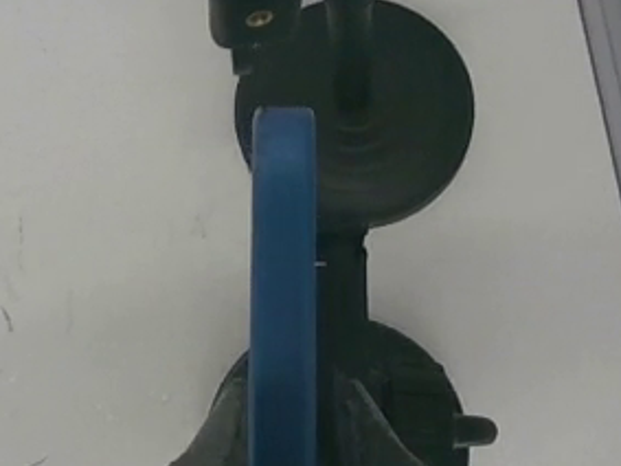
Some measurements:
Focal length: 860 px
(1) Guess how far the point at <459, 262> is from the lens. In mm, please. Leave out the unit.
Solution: 400
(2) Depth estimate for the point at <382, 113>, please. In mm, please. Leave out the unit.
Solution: 402
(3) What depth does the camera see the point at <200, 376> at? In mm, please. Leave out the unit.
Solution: 392
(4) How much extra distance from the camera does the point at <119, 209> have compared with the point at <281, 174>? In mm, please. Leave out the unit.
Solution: 308
